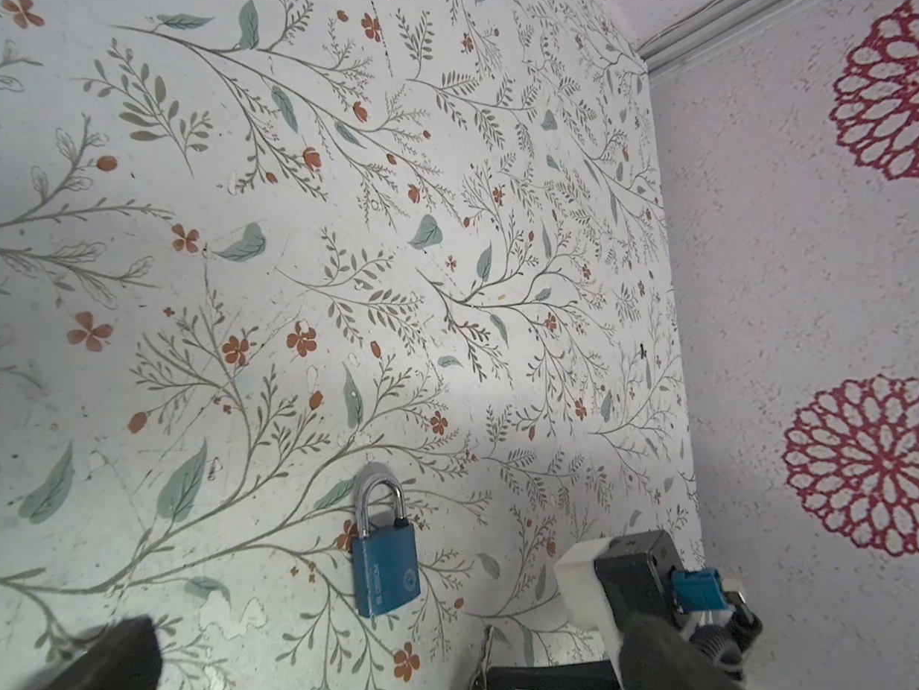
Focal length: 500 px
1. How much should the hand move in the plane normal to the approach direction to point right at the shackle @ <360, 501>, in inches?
The gripper should go 0.5 in left and 3.4 in down.
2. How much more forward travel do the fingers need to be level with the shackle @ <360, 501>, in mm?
134 mm ahead.
